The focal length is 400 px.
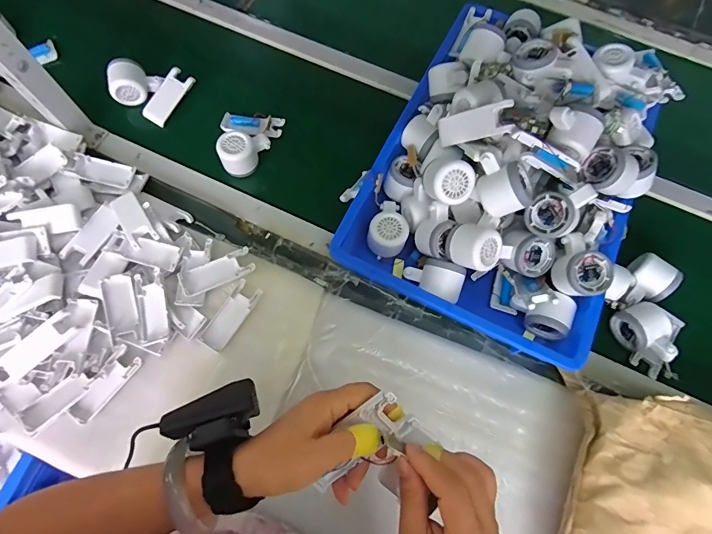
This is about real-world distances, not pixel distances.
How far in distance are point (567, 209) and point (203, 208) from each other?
0.522 m

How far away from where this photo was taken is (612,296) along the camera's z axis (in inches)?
22.87

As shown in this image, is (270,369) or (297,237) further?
(297,237)

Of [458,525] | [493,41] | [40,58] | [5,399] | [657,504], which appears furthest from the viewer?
[40,58]

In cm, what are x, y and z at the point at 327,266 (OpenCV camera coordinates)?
(-4.3, 0.0, 61.4)

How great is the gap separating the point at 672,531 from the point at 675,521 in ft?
0.035

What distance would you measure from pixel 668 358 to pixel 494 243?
0.276 metres

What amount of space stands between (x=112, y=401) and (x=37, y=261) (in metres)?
0.222

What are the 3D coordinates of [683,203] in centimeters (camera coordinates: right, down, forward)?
(56.6, -10.9, 69.1)

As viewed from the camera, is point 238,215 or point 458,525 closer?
point 458,525

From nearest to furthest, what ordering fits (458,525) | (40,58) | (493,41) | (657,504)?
1. (458,525)
2. (657,504)
3. (493,41)
4. (40,58)

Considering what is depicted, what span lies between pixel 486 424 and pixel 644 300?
29.8cm

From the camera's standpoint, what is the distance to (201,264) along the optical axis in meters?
0.594

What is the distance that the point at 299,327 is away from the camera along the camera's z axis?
0.571 meters

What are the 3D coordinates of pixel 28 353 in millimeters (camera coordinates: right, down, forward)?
(-425, 112, 520)

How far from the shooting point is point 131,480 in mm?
306

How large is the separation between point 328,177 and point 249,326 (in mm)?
391

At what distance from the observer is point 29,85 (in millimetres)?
565

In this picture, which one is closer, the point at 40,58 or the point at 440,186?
the point at 440,186

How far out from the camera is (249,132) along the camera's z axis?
68.6 cm

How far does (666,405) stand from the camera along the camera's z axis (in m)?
0.484

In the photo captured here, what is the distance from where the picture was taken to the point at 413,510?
29.0 centimetres

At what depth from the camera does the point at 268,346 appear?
0.563 m
